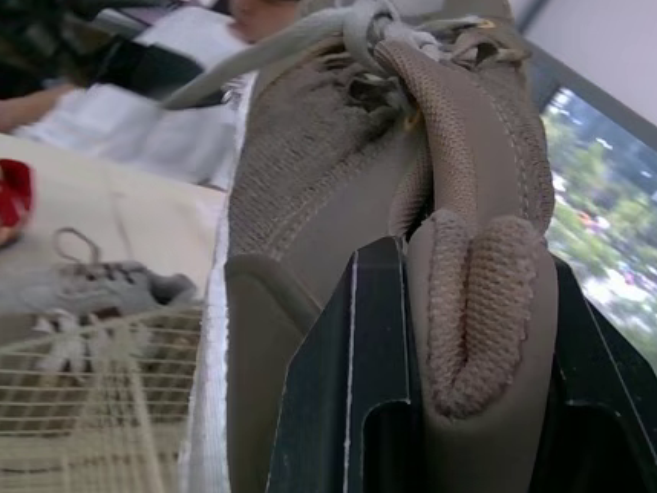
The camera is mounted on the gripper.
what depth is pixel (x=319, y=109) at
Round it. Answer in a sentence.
The distance from the camera to pixel (x=319, y=109) is 14 cm.
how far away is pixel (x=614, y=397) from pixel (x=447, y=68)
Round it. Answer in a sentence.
Going straight from pixel (x=447, y=68) to pixel (x=614, y=397) covers 8 cm.
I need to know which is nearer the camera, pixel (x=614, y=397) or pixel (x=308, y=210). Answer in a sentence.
Comparing pixel (x=614, y=397) and pixel (x=308, y=210), the smaller distance from the camera belongs to pixel (x=614, y=397).
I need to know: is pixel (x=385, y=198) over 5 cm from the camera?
yes
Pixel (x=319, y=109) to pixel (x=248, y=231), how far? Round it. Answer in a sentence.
The distance from pixel (x=319, y=109) to pixel (x=248, y=231) is 3 cm.
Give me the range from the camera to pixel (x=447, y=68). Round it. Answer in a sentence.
The camera sees pixel (x=447, y=68) at a depth of 12 cm.
